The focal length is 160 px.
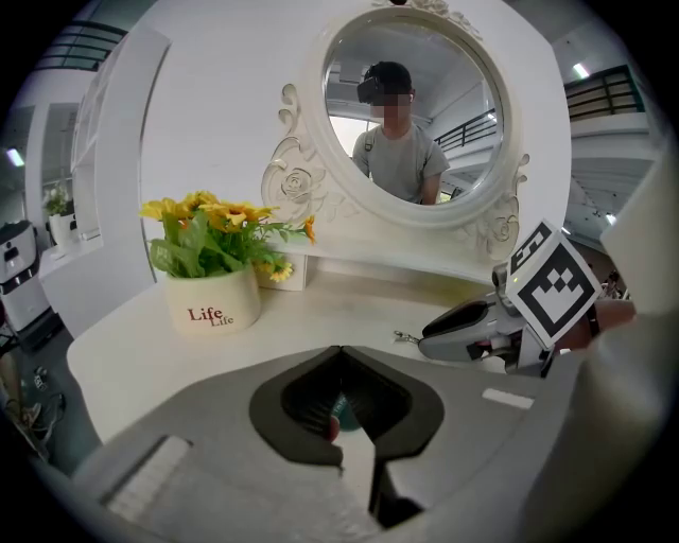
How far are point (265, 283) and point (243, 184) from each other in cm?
24.4

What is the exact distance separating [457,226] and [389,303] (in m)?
0.241

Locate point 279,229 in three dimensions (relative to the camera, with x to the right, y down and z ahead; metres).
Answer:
(-0.067, -0.046, 0.176)

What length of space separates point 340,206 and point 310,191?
69 mm

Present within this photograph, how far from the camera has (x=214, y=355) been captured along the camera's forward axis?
139mm

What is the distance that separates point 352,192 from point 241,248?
235 mm

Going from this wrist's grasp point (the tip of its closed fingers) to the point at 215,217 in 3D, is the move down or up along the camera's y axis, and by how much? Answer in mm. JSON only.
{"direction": "up", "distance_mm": 103}

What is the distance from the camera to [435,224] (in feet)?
1.001

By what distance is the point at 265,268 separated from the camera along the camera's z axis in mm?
224

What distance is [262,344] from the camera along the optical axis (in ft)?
0.559

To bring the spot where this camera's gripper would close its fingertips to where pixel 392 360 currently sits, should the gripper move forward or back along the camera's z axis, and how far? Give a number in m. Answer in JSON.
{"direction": "back", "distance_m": 0.027}

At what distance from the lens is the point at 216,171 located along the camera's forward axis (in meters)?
0.301

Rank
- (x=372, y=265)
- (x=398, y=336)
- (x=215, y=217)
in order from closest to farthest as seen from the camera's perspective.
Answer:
1. (x=215, y=217)
2. (x=398, y=336)
3. (x=372, y=265)

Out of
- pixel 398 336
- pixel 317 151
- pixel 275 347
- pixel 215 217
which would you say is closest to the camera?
pixel 215 217

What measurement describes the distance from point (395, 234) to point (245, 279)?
29.9cm

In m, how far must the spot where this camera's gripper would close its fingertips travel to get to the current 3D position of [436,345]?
0.121

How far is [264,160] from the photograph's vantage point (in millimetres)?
290

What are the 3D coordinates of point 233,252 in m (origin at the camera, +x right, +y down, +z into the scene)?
(-0.118, -0.019, 0.164)

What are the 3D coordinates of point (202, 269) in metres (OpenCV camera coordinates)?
(-0.136, 0.000, 0.133)

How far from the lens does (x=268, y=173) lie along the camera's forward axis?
29.8 cm

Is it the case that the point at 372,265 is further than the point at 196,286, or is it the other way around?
the point at 372,265

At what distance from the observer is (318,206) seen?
1.075ft

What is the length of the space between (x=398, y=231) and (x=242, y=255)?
0.300 meters

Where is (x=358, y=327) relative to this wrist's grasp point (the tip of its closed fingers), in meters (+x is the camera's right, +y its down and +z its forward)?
(0.021, 0.030, 0.112)

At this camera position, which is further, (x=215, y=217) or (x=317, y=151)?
(x=317, y=151)

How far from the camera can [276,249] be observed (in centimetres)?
22.7

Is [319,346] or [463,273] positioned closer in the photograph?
[319,346]
